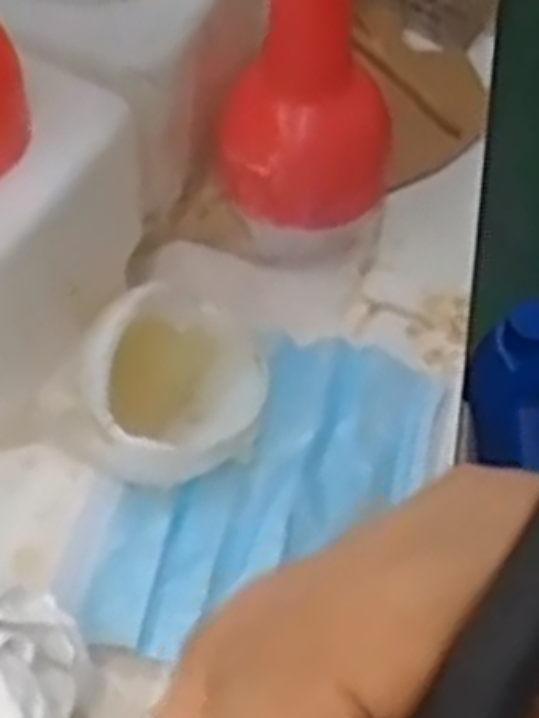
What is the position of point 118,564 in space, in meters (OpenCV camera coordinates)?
(-0.054, 0.074, 0.444)

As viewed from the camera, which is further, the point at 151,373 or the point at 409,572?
the point at 151,373

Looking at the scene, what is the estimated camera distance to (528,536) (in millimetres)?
167

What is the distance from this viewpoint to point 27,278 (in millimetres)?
419

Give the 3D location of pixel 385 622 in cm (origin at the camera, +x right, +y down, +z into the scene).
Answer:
(1.6, 3.6, 17.0)

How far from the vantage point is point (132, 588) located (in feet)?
1.428

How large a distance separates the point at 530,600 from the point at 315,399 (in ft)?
1.044

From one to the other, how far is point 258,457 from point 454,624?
307mm

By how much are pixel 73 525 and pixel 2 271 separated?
4.16 inches

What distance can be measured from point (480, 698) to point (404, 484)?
0.990ft

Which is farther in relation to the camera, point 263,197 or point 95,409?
point 263,197

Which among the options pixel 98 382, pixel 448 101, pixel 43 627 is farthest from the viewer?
pixel 448 101

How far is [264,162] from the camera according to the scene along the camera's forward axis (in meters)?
0.483

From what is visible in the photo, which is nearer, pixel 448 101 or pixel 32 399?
pixel 32 399

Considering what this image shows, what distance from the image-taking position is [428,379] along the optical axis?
497 millimetres

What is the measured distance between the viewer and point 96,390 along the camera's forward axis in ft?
1.440

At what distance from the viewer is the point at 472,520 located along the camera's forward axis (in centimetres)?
17.8

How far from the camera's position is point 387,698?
16.8cm

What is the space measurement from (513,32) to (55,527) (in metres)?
1.543

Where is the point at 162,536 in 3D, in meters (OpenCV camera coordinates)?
(-0.039, 0.064, 0.446)

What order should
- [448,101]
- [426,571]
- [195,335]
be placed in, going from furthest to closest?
1. [448,101]
2. [195,335]
3. [426,571]

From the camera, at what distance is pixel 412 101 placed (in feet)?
1.888
